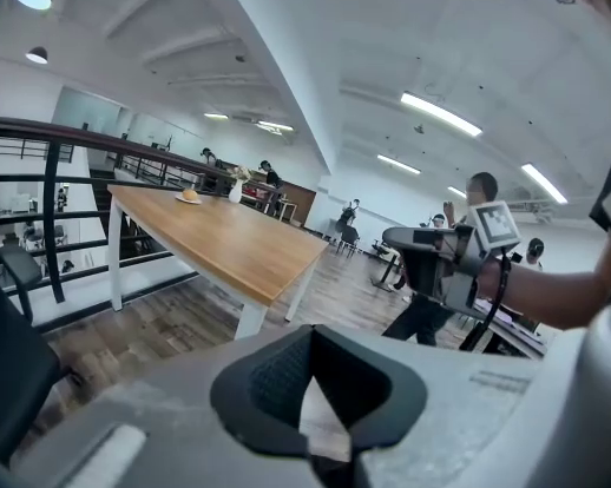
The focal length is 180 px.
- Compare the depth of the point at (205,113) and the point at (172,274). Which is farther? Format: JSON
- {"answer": "point at (205,113)"}
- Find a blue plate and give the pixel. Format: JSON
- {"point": null}
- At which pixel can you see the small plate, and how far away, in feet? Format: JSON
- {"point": [197, 202], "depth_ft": 3.1}
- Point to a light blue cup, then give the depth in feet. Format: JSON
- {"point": null, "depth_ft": null}
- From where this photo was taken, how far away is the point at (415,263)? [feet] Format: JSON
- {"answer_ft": 0.8}
